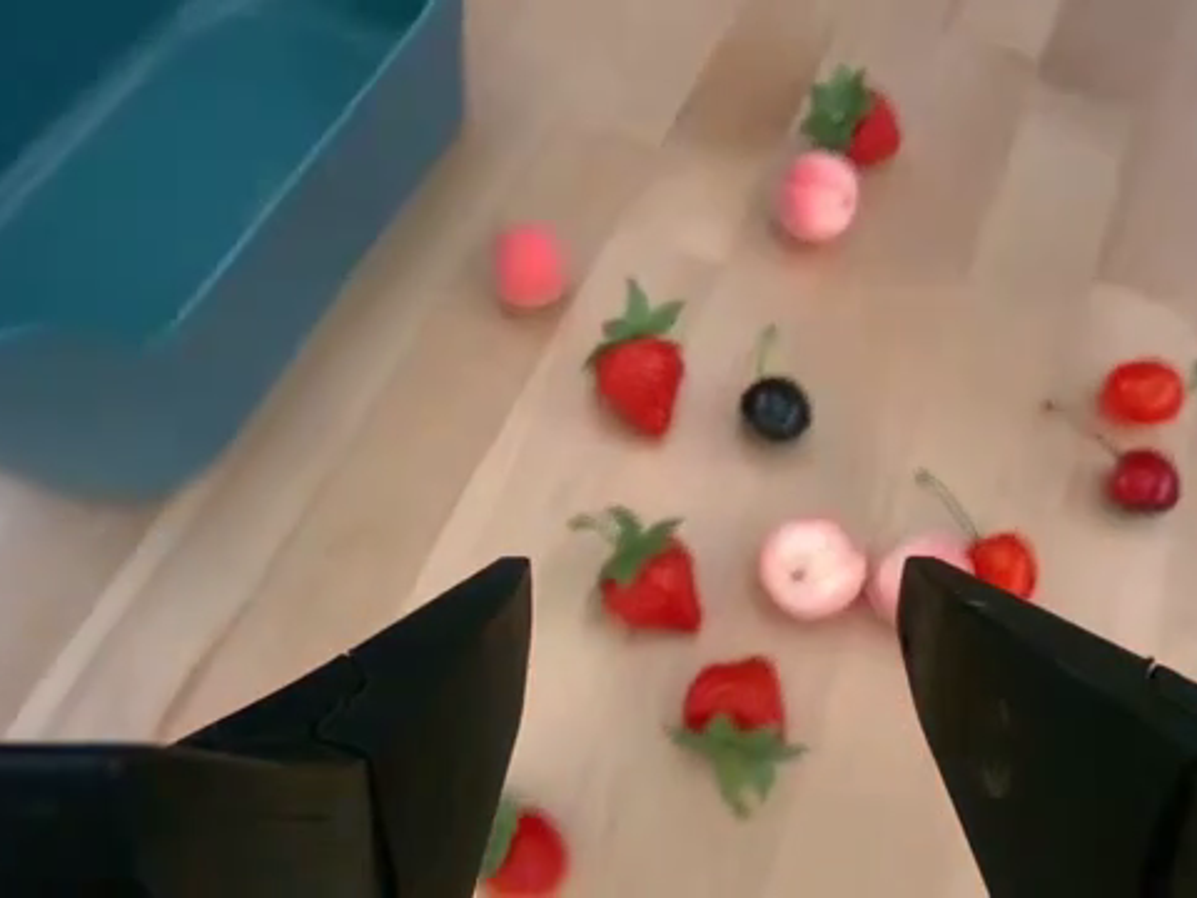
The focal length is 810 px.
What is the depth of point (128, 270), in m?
0.320
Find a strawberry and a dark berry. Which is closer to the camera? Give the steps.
Strawberry: pixel (647, 574), depth ≈ 24.6 cm
Dark berry: pixel (774, 407), depth ≈ 28.1 cm
Compare the depths: 24.6 < 28.1
Answer: strawberry
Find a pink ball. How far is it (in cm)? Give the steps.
Location: (819, 200)
Opposite edges: (808, 239), (830, 152)
Size in the image = √((830 - 808)² + (239 - 152)²) = 90 px
True size ≈ 3.4 cm
Distance from the camera = focal length × true size / size in the image = 810 × 3.4 / 90 = 30.6 cm
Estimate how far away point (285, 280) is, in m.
0.270
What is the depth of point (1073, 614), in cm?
27.2
